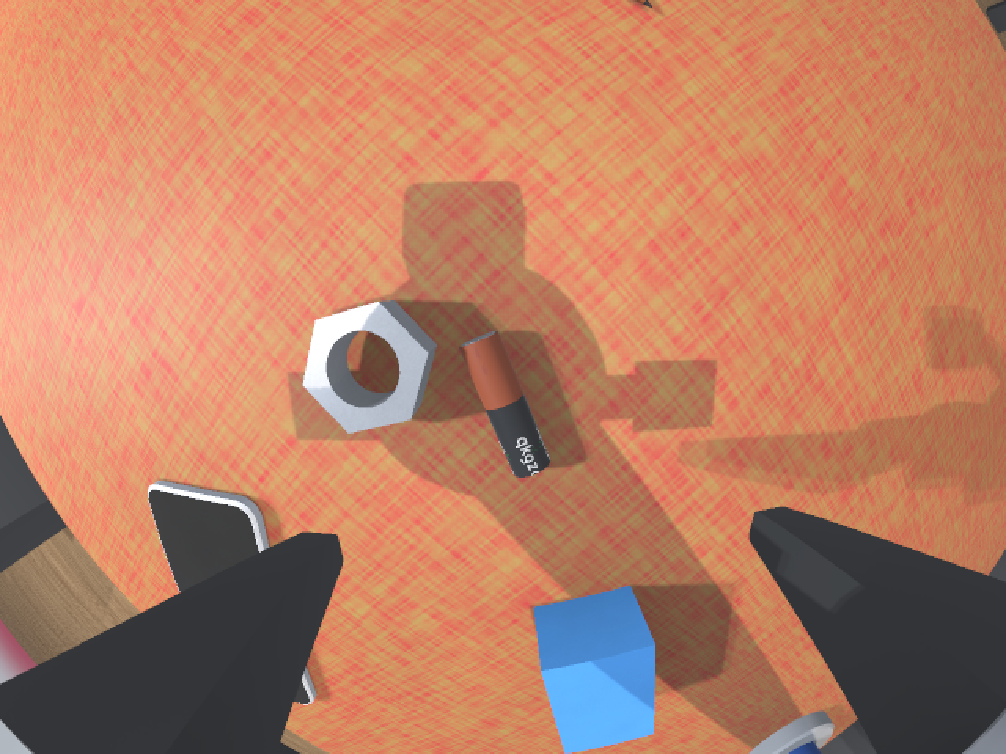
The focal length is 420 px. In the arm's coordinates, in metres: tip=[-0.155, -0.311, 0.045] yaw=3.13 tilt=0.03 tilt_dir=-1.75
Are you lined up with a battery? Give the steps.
Battery: at (505, 404)
Going straight down, the gripper lands at: (532, 440)
Gap right in the picture ≈ -0.009 m
Gap up in the picture ≈ 0.014 m
Picture right, in the arm's axes = (cos(yaw), sin(yaw)) = (cos(3.13), sin(3.13)) = (-1.000, 0.012)
Picture up, in the arm's axes = (-sin(yaw), cos(yaw)) = (-0.012, -1.000)
Move = gap right × picture right + gap up × picture up = -0.009 × (-1.000, 0.012) + 0.014 × (-0.012, -1.000) = (0.009, -0.014) m
Target = tip + move = (-0.155, -0.311) + (0.009, -0.014) = (-0.146, -0.325) m
Distance to move = √(0.009² + (-0.014)²) = 0.017 m
Lined up (within 0.02 m)? 0.017 < 0.02, so yes
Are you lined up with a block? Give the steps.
Block: at (598, 668)
Going straight down, the gripper lands at: (532, 440)
Gap right in the picture ≈ 0.024 m
Gap up in the picture ≈ -0.089 m
Picture right, in the arm's axes = (cos(yaw), sin(yaw)) = (cos(3.13), sin(3.13)) = (-1.000, 0.012)
Picture up, in the arm's axes = (-sin(yaw), cos(yaw)) = (-0.012, -1.000)
Move = gap right × picture right + gap up × picture up = 0.024 × (-1.000, 0.012) + (-0.089) × (-0.012, -1.000) = (-0.023, 0.089) m
Target = tip + move = (-0.155, -0.311) + (-0.023, 0.089) = (-0.178, -0.222) m
Distance to move = √((-0.023)² + 0.089²) = 0.092 m
Lined up (within 0.02 m)? 0.092 ≥ 0.02, so no
